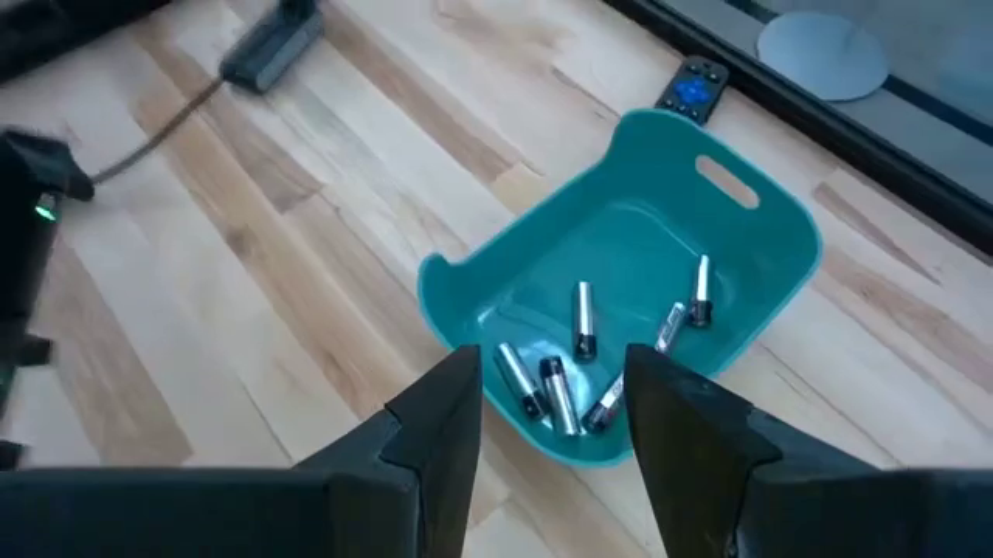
(1) If the robot exchanged the positions of the black-and-copper battery located at (512,366) and the silver battery located at (677,315), would the silver battery located at (677,315) appear on the right or left of the black-and-copper battery located at (512,366)?
Solution: left
(2) If a vertical line is drawn on the image halfway between the black-and-copper battery located at (512,366) and the silver battery located at (677,315), is the black-and-copper battery located at (512,366) to its right or left?
Solution: left
